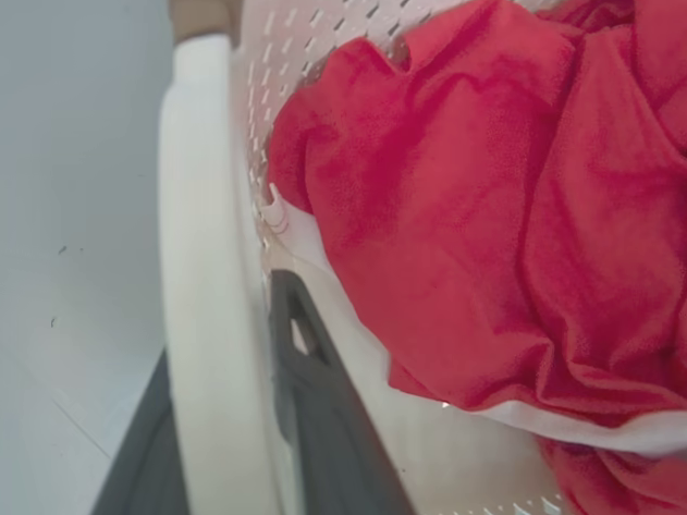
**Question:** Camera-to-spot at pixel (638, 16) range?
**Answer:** About 7.3 inches.

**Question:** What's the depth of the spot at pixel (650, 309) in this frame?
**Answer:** About 7.4 inches.

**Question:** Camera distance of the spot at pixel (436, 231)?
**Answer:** About 8.0 inches.

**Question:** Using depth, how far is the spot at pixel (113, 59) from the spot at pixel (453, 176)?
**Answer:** About 5.7 inches.

